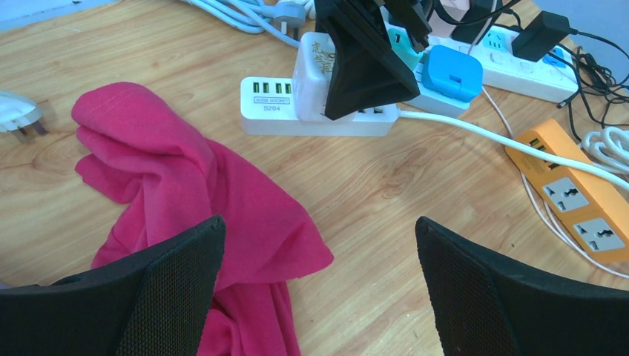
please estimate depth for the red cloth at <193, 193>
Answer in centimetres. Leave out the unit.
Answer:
20.3
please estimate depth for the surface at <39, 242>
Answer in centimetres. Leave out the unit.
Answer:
25.6
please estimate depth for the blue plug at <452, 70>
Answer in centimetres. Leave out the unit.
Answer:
35.2
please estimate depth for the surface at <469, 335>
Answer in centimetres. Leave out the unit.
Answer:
9.3
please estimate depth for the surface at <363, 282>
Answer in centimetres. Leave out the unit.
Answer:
29.2
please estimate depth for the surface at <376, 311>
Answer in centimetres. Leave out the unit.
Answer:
28.5
